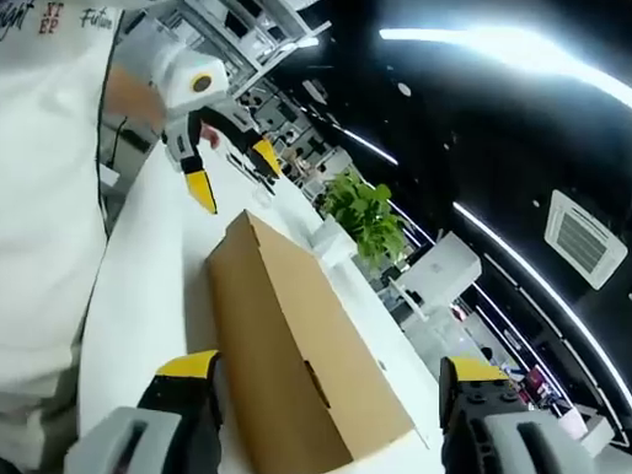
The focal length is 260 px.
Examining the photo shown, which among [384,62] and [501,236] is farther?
[501,236]

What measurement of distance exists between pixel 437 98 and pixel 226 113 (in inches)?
122.49

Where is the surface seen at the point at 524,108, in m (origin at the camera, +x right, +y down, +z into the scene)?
(1.793, -1.135, 1.479)

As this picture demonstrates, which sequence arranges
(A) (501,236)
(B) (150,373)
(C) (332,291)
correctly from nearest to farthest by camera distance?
1. (B) (150,373)
2. (C) (332,291)
3. (A) (501,236)

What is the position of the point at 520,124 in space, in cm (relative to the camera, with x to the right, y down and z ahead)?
(187.7, -105.9, 165.5)

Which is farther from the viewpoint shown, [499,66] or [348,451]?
[499,66]

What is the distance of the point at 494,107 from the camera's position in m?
1.812

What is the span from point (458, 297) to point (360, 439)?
616.8 cm

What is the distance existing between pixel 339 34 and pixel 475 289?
5.682 meters

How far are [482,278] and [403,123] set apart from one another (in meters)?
3.930

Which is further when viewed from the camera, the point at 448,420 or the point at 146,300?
the point at 146,300

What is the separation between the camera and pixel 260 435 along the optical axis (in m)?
0.162

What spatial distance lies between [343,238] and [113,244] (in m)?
0.725

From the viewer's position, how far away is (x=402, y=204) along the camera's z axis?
5.248 m

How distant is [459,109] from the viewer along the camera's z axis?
233.0cm

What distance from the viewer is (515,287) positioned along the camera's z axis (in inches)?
155.42

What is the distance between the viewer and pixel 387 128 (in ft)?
13.950

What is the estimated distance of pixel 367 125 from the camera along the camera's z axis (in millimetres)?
4851

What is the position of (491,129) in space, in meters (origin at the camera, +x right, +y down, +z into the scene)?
(1.835, -1.152, 2.095)

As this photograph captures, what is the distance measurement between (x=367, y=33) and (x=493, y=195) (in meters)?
2.698

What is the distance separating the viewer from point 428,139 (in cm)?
339.9

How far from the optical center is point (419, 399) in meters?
0.579

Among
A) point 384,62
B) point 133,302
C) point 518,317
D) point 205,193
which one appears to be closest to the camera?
point 133,302
